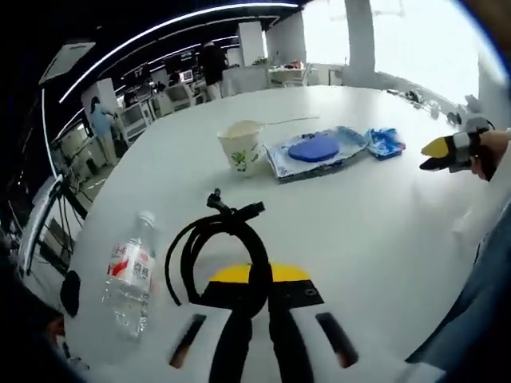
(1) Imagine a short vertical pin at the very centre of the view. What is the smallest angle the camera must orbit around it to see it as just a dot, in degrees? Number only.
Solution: 47
